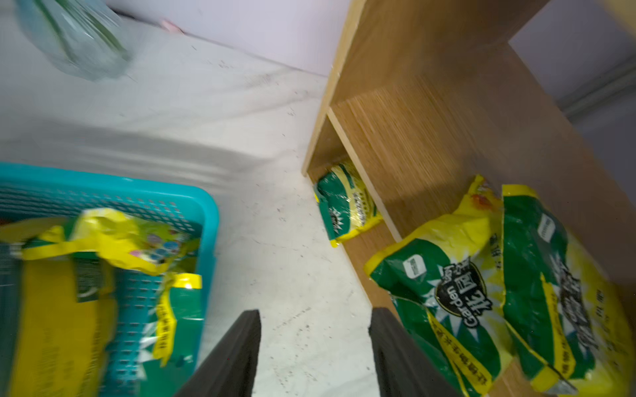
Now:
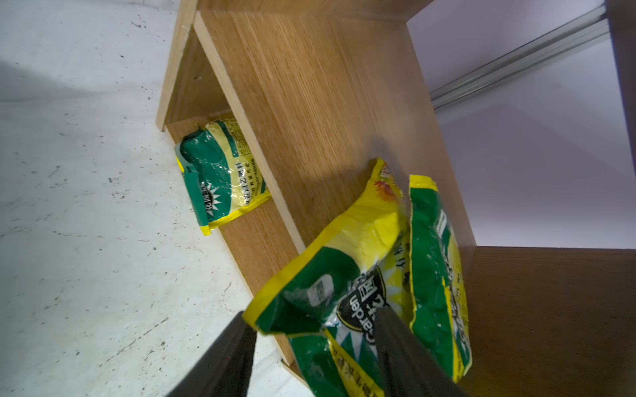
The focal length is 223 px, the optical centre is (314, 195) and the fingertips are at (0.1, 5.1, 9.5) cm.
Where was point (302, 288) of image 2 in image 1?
[399, 260]
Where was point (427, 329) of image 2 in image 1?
[519, 313]
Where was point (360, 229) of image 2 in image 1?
[448, 228]
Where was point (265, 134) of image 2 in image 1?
[371, 168]
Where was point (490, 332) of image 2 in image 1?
out of view
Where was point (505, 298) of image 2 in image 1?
out of view
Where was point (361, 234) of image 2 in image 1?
[449, 232]
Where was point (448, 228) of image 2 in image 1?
[562, 233]
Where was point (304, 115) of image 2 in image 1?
[399, 151]
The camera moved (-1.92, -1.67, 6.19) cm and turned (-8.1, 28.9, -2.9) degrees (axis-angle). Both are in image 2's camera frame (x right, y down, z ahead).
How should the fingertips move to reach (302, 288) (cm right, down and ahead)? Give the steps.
In image 1: (399, 260)
Lens distortion: small
Corrected for the turn = (399, 260) rotated by (8.1, -28.9, 2.9) degrees = (279, 225)
Parallax in y = 225 - 288 = -63 px
Pixels from centre = 225 - 195 = 30 px
Depth = (focal length * move down - pixels from centre * move ahead) / parallax = (223 * (-1.67) - 30 * 6.19) / (-63) = (-372.41 - 185.7) / (-63) = -558.11 / (-63) = 8.9 cm
Right of the camera ~ -0.5 cm
Down from the camera ~ 3.5 cm
From the fingertips = (right, down, depth) - fingertips = (-0.5, 3.5, 8.9) - (0.1, 5.1, 9.5) = (-0.6, -1.6, -0.6) cm
Between the fingers? maybe
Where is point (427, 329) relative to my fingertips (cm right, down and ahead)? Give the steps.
In image 1: (519, 313)
Lens distortion: small
Corrected for the turn = (519, 313) rotated by (8.1, -28.9, 2.9) degrees = (360, 258)
Parallax in y = 258 - 329 = -71 px
Pixels from centre = 258 - 195 = 63 px
Depth = (focal length * move down - pixels from centre * move ahead) / parallax = (223 * (-1.67) - 63 * 6.19) / (-71) = (-372.41 - 389.97) / (-71) = -762.38 / (-71) = 10.7 cm
Right of the camera ~ 5.4 cm
Down from the camera ~ 6.0 cm
From the fingertips = (right, down, depth) - fingertips = (5.4, 6.0, 10.7) - (0.1, 5.1, 9.5) = (5.3, 0.9, 1.2) cm
Between the fingers? no
